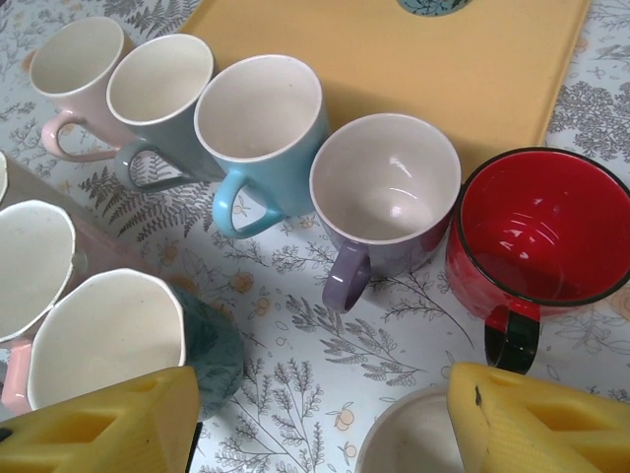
### I'm curious how wide the blue mug at <261, 117> is.
[a] 7.4 cm [b] 5.2 cm
[a]

### Depth of the matte orange tray from the viewer?
[a] 33.8 cm [b] 59.2 cm
[a]

### depth from camera for the blue mug at <261, 117>
[a] 50.8 cm [b] 28.3 cm
[b]

### Sanity check: how long is the blue mug at <261, 117> really?
[a] 11.4 cm [b] 19.8 cm
[a]

